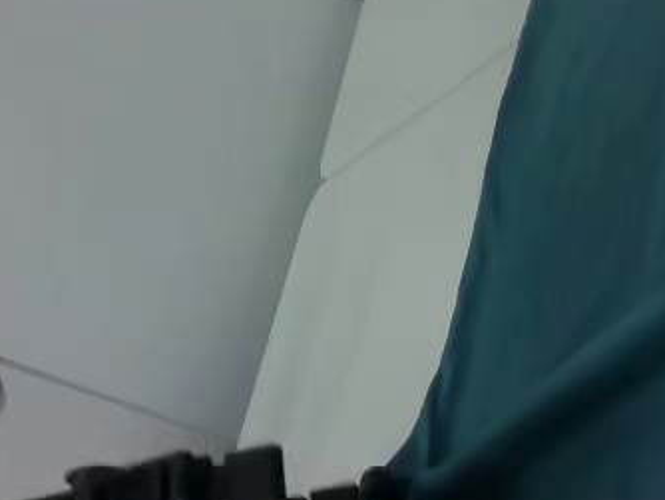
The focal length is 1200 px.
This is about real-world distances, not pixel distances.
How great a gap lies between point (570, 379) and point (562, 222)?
11.1 cm

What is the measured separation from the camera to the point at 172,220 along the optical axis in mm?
974

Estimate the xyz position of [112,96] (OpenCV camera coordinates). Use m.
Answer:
(-0.179, -0.125, 0.970)

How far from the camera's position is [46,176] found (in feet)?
3.087

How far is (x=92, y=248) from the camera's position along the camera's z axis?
0.946 meters

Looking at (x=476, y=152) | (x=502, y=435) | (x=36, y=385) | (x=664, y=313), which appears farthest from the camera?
(x=36, y=385)

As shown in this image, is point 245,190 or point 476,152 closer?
point 476,152

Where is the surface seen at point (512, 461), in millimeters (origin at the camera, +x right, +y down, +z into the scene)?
(71, 83, 485)

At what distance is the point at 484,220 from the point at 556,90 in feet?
0.242

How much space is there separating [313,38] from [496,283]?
0.515m

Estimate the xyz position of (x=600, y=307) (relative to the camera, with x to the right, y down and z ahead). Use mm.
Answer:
(106, 23, 486)

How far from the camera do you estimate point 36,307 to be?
3.031 ft

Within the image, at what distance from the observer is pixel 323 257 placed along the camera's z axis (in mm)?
887

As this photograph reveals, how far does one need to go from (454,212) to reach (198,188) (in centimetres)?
35.6

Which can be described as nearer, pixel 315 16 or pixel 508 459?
pixel 508 459

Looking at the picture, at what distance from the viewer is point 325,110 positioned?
40.76 inches

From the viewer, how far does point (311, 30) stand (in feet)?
3.431

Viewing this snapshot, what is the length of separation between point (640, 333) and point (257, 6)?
0.681m

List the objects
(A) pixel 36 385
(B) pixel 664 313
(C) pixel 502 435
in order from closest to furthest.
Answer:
(B) pixel 664 313 → (C) pixel 502 435 → (A) pixel 36 385

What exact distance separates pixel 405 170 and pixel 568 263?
0.274m

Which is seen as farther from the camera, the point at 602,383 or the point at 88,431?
the point at 88,431

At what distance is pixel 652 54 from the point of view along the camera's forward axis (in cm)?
51.6

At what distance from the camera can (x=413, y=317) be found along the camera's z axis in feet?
2.238
